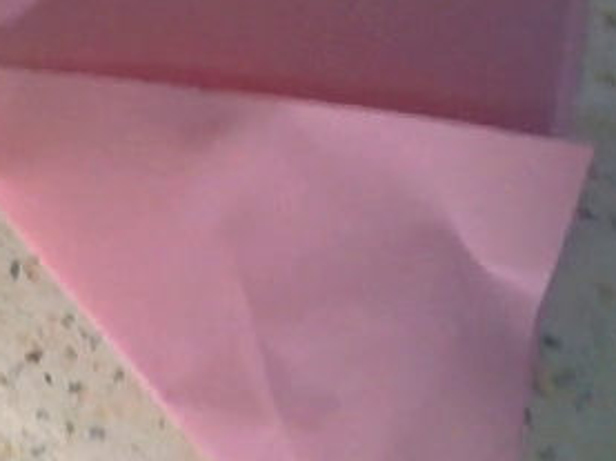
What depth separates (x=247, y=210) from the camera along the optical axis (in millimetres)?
138

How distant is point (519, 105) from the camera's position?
13.4 cm

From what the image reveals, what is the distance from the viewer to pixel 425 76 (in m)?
0.14

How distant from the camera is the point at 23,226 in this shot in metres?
0.14

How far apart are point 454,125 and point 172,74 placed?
4.4 cm

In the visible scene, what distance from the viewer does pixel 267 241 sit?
13.8cm

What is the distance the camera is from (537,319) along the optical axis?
0.14 metres

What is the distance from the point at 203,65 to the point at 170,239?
0.093 ft

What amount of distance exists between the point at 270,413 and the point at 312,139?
4.4 centimetres

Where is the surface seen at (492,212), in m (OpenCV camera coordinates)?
(0.026, -0.003, 0.135)

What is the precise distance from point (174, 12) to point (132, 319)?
51 mm

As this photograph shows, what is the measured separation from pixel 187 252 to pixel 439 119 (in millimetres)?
44

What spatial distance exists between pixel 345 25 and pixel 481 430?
6.4 cm

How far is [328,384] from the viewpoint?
0.14 meters

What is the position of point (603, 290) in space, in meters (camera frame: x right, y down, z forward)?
(0.042, 0.008, 0.134)

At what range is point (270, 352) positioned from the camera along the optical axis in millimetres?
140

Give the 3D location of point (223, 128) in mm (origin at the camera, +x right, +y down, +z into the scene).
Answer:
(-13, -16, 137)

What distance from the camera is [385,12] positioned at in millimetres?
135
